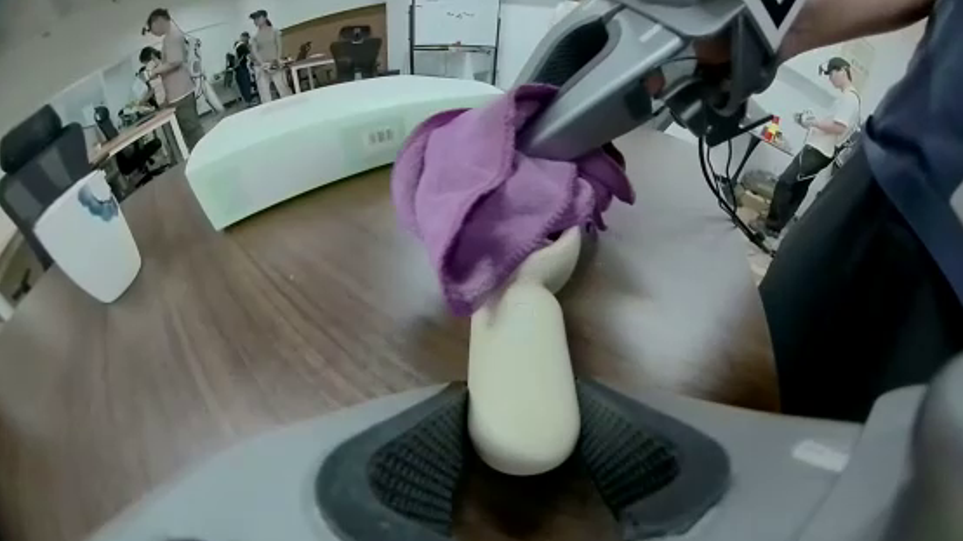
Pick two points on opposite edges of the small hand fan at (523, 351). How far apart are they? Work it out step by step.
Real size ≈ 3.9 cm
Edge pixels: (470, 351), (569, 352)
Size in the image = sqrt((569 - 470)^2 + (352 - 351)^2) = 99 px
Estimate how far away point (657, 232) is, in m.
0.216
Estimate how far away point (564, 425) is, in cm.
7.8
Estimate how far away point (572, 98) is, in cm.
11.4
